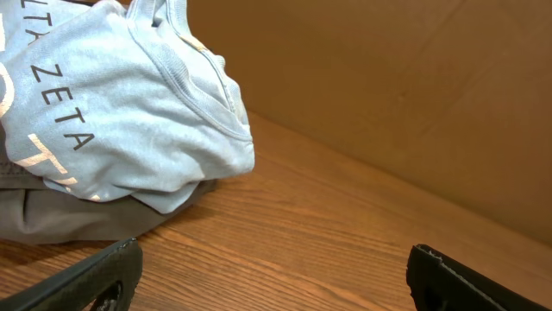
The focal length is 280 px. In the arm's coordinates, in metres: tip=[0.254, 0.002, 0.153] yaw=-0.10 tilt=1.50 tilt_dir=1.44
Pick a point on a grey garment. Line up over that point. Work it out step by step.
Grey garment: at (47, 217)
Spot straight below the gripper: below the picture
Gap right in the picture ≈ -0.118 m
Gap up in the picture ≈ 0.079 m
Picture right, in the arm's axes = (cos(yaw), sin(yaw)) = (cos(-0.10), sin(-0.10)) = (0.995, -0.100)
Picture up, in the arm's axes = (-sin(yaw), cos(yaw)) = (0.100, 0.995)
Move = gap right × picture right + gap up × picture up = -0.118 × (0.995, -0.100) + 0.079 × (0.100, 0.995) = (-0.110, 0.090) m
New position = tip + move = (0.254, 0.002) + (-0.110, 0.090) = (0.144, 0.092) m
Distance to move = √((-0.110)² + 0.090²) = 0.142 m
Lined up already (within 0.02 m)? 0.142 ≥ 0.02, so no
